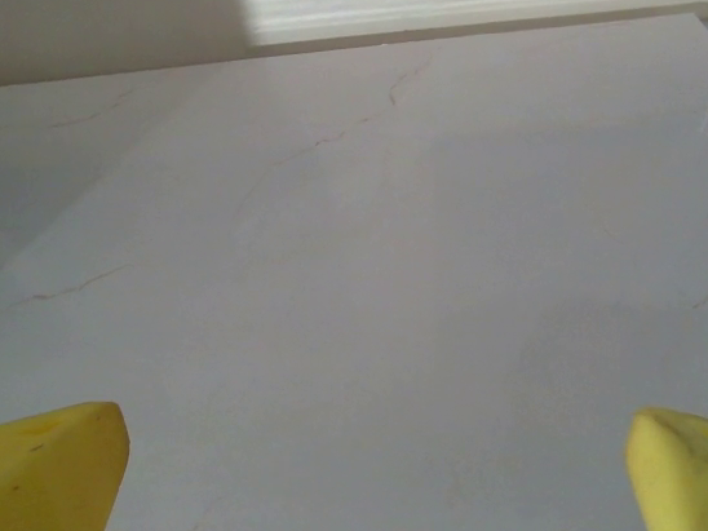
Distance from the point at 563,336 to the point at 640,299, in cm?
Somewhere around 4.4 centimeters.
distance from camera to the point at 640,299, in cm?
That's 23.9 centimeters.
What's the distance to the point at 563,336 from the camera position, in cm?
23.2 centimeters from the camera.
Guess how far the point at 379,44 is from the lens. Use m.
0.433 meters or so.
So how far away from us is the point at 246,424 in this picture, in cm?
It's about 22.5 centimeters away.
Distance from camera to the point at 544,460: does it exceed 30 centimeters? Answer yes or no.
No
